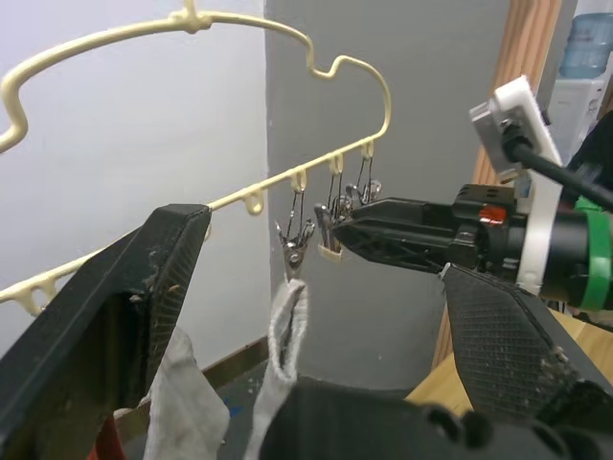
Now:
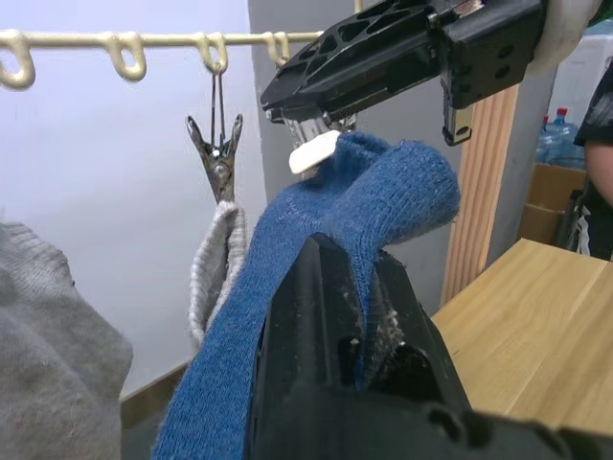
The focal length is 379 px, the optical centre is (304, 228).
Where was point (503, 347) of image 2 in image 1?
hidden
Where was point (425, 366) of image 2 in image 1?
on the gripper
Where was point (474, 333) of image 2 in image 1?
hidden
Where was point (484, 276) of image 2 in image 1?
hidden
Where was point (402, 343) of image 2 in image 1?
on the gripper
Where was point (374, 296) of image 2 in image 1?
on the gripper
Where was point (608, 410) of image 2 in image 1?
out of view
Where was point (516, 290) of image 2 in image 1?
hidden
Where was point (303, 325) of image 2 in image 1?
on the gripper
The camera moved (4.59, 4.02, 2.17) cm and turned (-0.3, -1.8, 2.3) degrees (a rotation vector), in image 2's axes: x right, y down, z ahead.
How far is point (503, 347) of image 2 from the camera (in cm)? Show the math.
Same point in image 1: hidden, so can't triangulate
Estimated depth ≈ 36.5 cm
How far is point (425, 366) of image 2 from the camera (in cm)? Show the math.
Same point in image 1: it moves with the camera, so can't triangulate
Estimated depth ≈ 6.0 cm
